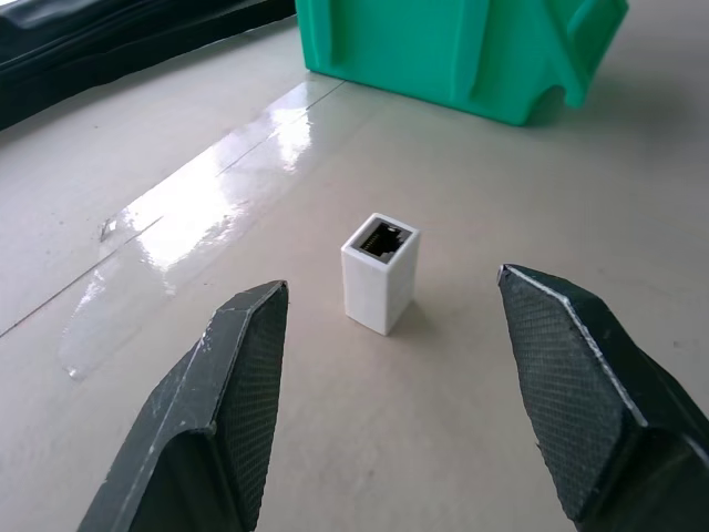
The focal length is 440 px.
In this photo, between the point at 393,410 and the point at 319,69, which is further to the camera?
the point at 319,69

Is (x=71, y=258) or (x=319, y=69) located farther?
(x=319, y=69)

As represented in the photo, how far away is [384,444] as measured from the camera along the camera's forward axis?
0.410 feet

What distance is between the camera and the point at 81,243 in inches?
7.39

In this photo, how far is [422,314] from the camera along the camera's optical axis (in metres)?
0.156

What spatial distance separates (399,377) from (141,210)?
0.470ft

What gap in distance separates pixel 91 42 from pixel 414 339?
28.0 cm

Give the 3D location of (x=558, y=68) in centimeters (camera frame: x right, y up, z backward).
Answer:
(9.4, 9.2, -20.1)

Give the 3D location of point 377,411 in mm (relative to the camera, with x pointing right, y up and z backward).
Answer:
(6, -44, -132)

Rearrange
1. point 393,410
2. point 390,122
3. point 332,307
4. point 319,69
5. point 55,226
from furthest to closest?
1. point 319,69
2. point 390,122
3. point 55,226
4. point 332,307
5. point 393,410

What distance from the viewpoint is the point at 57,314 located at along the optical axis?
0.162 meters

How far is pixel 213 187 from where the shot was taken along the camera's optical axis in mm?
210

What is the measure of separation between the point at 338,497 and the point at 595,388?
78mm

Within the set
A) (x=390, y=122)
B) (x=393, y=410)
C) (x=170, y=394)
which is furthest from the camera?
(x=390, y=122)

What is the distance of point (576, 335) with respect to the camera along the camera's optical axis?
7.0 centimetres

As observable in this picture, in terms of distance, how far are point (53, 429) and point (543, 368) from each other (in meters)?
0.141

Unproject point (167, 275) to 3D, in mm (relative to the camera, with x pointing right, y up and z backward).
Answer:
(-75, -4, -174)

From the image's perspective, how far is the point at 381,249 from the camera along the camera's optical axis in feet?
0.463

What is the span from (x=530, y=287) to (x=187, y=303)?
124mm

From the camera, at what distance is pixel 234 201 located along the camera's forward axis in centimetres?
20.3

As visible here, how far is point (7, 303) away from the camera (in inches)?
6.56

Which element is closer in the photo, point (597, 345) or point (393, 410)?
point (597, 345)

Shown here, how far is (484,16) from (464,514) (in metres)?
0.206
